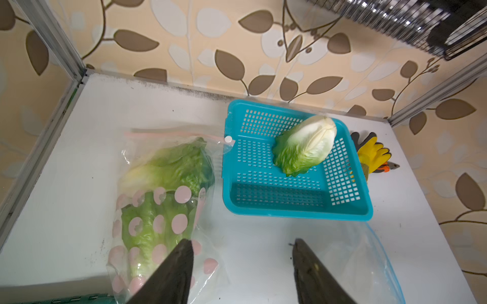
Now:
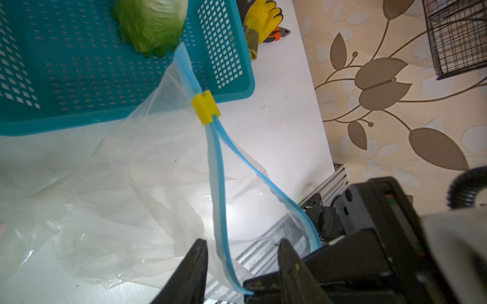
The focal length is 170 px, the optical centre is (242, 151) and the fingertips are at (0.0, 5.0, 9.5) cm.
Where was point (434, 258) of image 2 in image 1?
out of view
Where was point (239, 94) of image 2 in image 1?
[357, 216]
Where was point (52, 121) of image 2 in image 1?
[245, 209]
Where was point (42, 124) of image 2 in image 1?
[242, 210]
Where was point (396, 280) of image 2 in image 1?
out of view
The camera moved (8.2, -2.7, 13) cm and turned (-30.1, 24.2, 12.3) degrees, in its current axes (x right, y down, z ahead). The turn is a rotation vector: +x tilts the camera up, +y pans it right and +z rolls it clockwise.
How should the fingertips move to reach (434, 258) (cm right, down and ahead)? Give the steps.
Same point in image 1: out of view, so can't triangulate
Depth: about 8.7 cm
Right of the camera: about 9.9 cm
Down from the camera: about 5.1 cm
From the fingertips = (right, down, depth) - fingertips = (9.9, 5.1, 8.7) - (0.0, 5.0, 9.5) = (9.9, 0.1, -0.8) cm
Between the fingers? no
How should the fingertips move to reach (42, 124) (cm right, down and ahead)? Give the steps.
Same point in image 1: (242, 210)
Lens distortion: small
Corrected for the turn = (242, 210) rotated by (30.1, -24.2, -12.3) degrees = (170, 125)
Parallax in x = 170 - 42 = 128 px
Pixels from centre = 170 - 242 = -72 px
Depth = (focal length * move right - pixels from centre * move ahead) / parallax = (170 * 8.2 - (-72) * 13) / 128 = (1394 - (-936)) / 128 = 2330 / 128 = 18.2 cm
Right of the camera: about -21.5 cm
Down from the camera: about -2.7 cm
From the fingertips = (right, down, depth) - fingertips = (-21.5, -2.7, 18.2) - (0.0, 5.0, 9.5) = (-21.5, -7.7, 8.7) cm
Between the fingers? no
